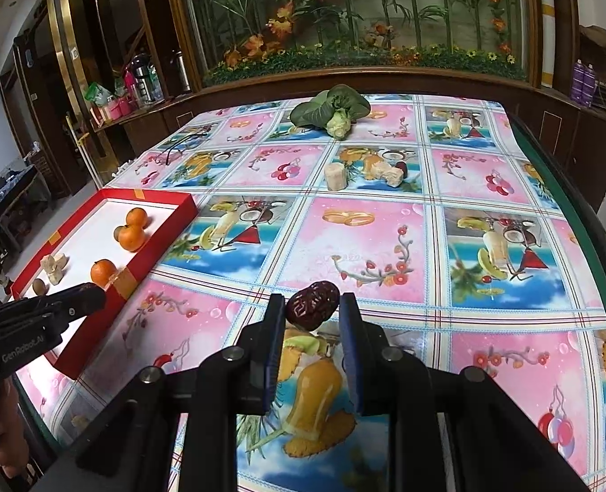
closer one (the point at (148, 168), the point at (433, 203)): The point at (433, 203).
depth order the leafy green vegetable at (333, 110) vs the point at (220, 19) - farther: The point at (220, 19).
measured depth of the point at (142, 253): 249 mm.
distance from camera to the tray at (165, 242): 280 mm.
the tray at (165, 242) → the leafy green vegetable at (333, 110) length: 318 mm.
far object the point at (444, 143) vs the point at (135, 79): The point at (135, 79).
measured depth of the point at (366, 233): 253 mm.
